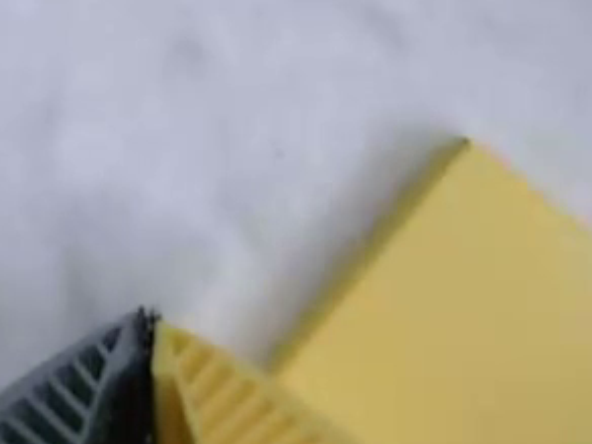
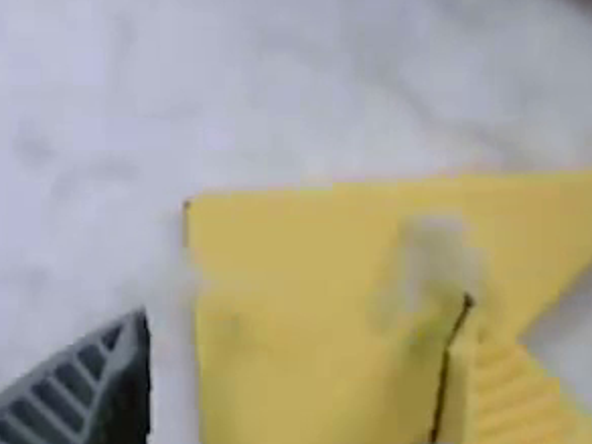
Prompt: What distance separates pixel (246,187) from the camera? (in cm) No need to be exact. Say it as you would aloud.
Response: Fifteen centimetres

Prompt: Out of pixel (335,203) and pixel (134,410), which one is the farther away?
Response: Pixel (335,203)

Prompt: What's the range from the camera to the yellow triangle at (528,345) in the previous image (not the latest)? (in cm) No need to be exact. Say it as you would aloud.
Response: Twelve centimetres

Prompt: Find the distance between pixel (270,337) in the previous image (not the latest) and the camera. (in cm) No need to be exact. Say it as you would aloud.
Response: Thirteen centimetres

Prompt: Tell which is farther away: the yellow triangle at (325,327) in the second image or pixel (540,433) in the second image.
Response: The yellow triangle at (325,327) in the second image

